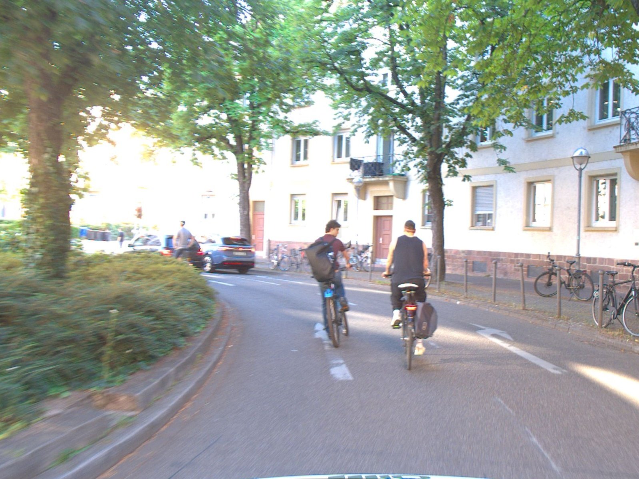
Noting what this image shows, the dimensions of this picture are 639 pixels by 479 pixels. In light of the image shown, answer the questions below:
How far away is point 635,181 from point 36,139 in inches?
611

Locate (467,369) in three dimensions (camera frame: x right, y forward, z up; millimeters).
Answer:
(1758, 7613, -1475)

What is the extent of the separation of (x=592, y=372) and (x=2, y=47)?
289 inches

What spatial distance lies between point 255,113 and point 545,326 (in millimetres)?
21818

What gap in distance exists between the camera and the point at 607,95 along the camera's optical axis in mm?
19916

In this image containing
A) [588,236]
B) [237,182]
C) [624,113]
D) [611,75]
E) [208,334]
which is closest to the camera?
[208,334]

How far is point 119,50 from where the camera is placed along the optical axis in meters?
7.21

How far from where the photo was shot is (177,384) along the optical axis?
20.5 feet

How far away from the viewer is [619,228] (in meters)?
18.6

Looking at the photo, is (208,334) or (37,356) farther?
(208,334)

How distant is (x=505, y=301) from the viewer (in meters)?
15.9

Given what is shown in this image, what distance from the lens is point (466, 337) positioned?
10.2m

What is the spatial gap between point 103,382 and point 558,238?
18046mm

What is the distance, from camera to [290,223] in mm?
34653

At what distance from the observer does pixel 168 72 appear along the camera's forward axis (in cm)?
1189

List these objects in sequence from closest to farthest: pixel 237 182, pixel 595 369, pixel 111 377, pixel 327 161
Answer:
pixel 111 377 → pixel 595 369 → pixel 327 161 → pixel 237 182

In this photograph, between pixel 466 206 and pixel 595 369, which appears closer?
pixel 595 369

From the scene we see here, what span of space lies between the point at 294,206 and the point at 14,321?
29242 millimetres

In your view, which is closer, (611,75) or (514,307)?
(611,75)

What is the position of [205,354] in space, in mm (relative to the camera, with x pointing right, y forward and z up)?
(-1350, 7740, -1303)

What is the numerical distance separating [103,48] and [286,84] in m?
6.08

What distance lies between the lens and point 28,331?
18.6 ft

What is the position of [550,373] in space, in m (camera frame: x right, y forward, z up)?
(2.67, 7.36, -1.48)
